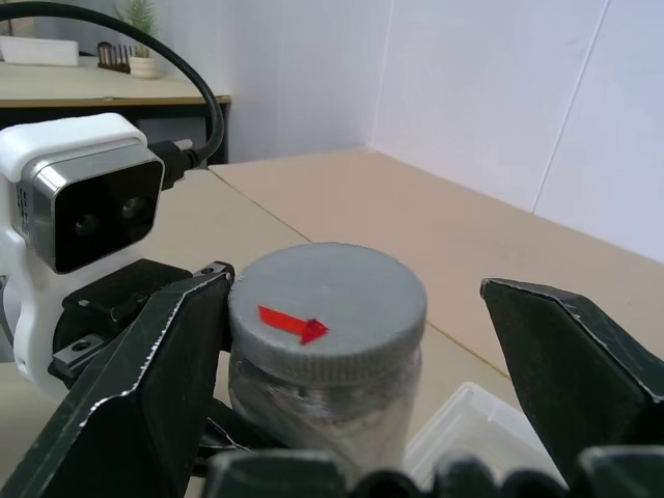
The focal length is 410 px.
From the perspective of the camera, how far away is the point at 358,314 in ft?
0.307

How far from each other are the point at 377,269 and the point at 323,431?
4.2 centimetres

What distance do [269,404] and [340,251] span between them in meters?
0.045

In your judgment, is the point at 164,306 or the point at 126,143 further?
the point at 126,143

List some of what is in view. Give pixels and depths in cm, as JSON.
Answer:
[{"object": "lid", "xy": [327, 307], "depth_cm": 9.6}]

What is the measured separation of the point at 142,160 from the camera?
14.0 cm

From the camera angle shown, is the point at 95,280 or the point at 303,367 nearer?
the point at 303,367

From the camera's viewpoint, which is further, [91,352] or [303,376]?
[91,352]

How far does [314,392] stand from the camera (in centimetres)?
8.8

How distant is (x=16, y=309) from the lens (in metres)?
0.154

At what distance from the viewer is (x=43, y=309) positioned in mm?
146

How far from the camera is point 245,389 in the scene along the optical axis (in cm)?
9.9

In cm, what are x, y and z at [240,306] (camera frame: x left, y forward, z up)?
(2.0, 9.4, -1.4)

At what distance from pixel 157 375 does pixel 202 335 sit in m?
0.017

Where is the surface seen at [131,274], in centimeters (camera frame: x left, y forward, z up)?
(7.9, 16.3, -1.1)

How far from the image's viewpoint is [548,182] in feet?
2.352

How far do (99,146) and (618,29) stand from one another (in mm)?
748

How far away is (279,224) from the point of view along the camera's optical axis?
1.908ft
